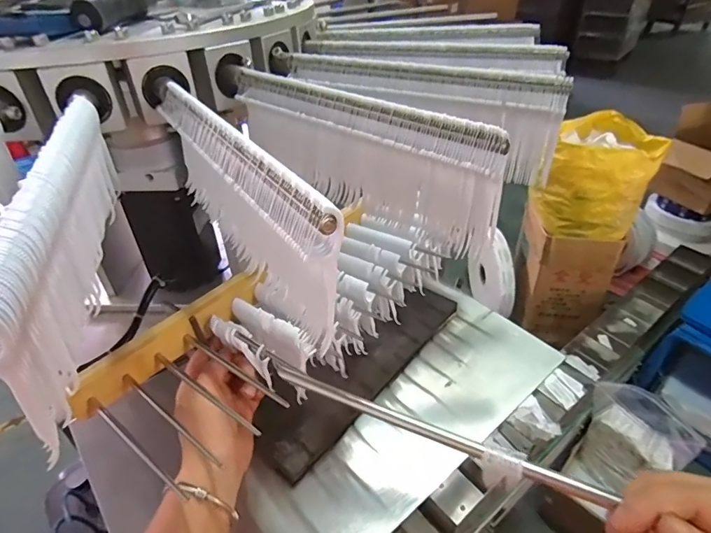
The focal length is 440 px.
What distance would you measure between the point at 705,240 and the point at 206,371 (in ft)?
8.00

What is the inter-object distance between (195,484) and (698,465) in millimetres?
1685

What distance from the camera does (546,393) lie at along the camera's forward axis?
1.22m

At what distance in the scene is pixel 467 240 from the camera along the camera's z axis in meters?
0.25

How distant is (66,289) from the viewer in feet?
0.62

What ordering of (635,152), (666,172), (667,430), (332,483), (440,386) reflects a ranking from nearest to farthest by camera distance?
(332,483)
(440,386)
(667,430)
(635,152)
(666,172)

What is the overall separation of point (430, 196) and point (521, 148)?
0.351 ft

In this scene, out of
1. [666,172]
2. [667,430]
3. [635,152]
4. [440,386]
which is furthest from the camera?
[666,172]

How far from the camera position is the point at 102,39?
0.944ft

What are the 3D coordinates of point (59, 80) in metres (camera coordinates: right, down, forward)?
(-0.193, -0.121, 0.283)

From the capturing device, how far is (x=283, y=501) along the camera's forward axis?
389mm

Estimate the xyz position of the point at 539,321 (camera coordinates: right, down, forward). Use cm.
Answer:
(72.2, 21.5, 170.5)

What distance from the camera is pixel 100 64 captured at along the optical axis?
0.29 m

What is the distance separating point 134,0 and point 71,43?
3.56 inches

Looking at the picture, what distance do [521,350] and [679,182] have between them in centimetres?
185.4

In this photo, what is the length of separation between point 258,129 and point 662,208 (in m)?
2.25

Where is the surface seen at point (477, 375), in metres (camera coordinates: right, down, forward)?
(0.139, 0.125, 0.497)

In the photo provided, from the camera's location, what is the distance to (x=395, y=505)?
38.8 cm

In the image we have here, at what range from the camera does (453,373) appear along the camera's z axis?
1.633ft

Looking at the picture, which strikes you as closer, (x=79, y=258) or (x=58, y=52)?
(x=79, y=258)

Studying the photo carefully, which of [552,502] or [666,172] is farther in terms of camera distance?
[666,172]

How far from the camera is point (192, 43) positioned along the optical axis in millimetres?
308

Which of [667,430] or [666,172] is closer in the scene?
[667,430]
